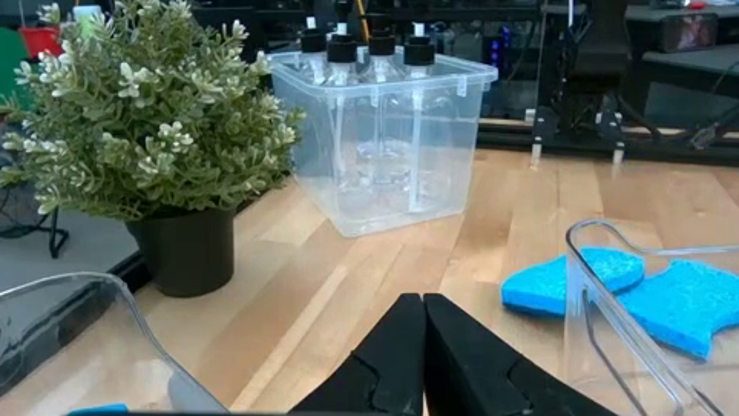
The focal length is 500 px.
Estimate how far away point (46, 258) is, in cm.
236.9
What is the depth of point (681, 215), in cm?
52.5
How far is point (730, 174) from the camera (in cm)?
63.0
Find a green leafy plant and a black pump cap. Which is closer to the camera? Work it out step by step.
Green leafy plant: pixel (155, 140), depth ≈ 29.9 cm
Black pump cap: pixel (344, 46), depth ≈ 49.5 cm
Compare the depths: 29.9 < 49.5
Closer: green leafy plant
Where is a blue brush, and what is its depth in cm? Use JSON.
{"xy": [534, 287], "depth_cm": 35.7}
